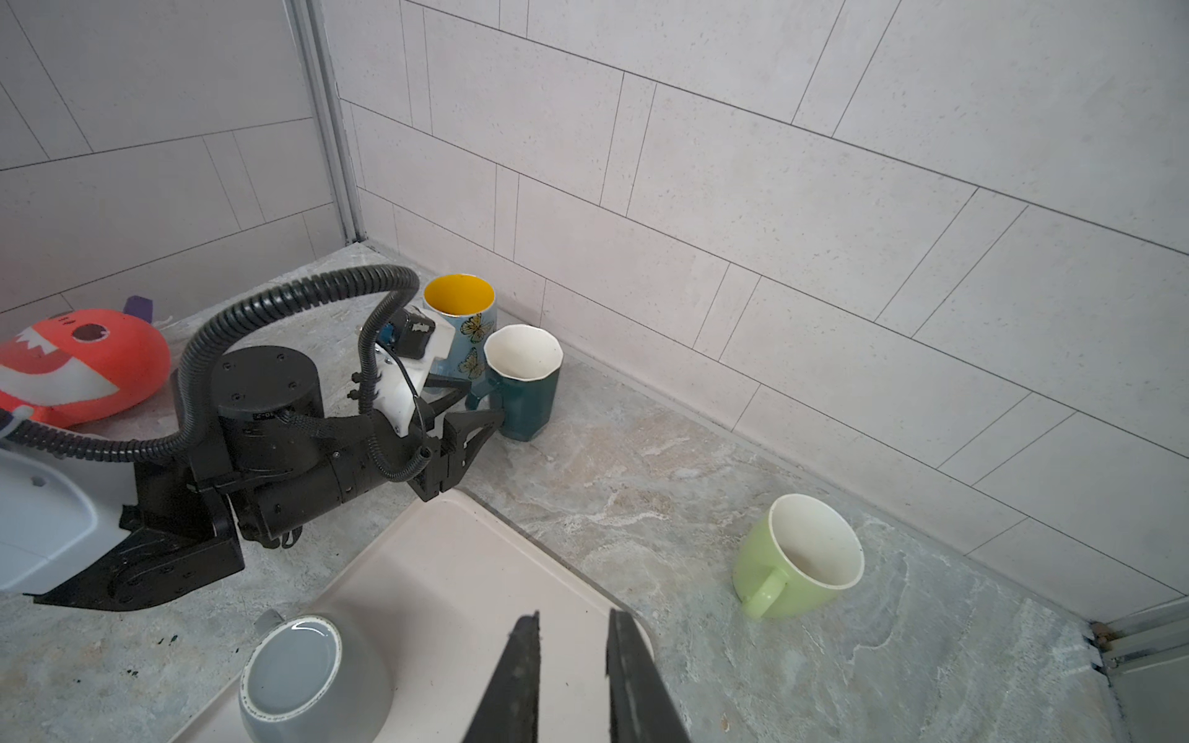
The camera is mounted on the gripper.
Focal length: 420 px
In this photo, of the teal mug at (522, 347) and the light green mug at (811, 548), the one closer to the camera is the light green mug.
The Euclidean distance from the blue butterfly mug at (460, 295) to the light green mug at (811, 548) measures 46.6cm.
